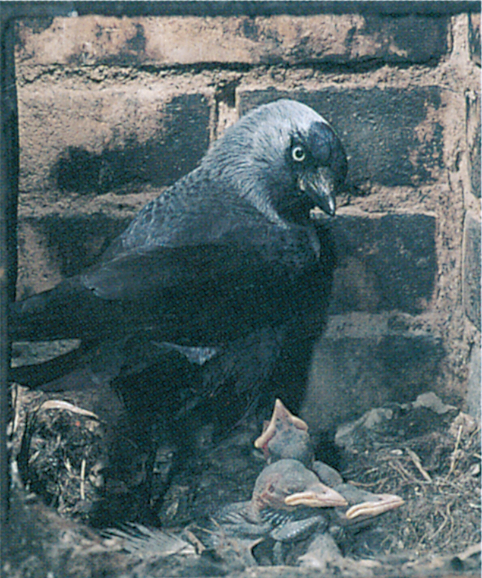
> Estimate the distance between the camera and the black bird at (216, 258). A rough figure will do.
Around 51 centimeters.
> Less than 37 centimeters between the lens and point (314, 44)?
No.
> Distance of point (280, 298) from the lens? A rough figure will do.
Around 52 centimeters.
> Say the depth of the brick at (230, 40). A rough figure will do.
Around 51 centimeters.
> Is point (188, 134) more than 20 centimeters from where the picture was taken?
Yes.
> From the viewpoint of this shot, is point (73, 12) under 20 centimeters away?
No.
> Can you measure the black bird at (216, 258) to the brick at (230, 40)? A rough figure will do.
Around 11 centimeters.
